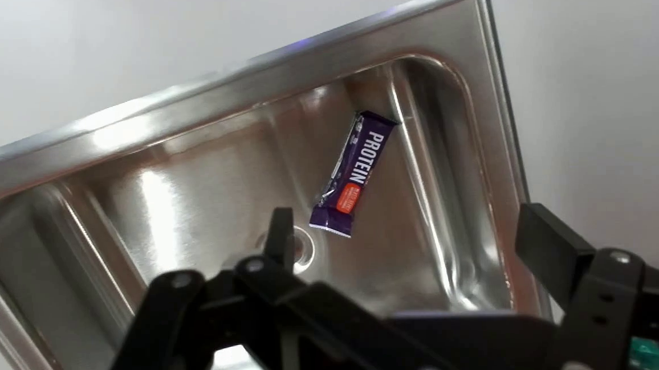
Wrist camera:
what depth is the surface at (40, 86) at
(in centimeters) 31.6 cm.
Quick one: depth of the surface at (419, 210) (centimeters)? 47.5 cm.
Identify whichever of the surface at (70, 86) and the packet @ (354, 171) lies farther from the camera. The packet @ (354, 171).
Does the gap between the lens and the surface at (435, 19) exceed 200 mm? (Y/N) Y.
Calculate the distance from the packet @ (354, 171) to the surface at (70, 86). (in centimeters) 26.3 cm.
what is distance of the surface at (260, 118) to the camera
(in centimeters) 42.7 cm.
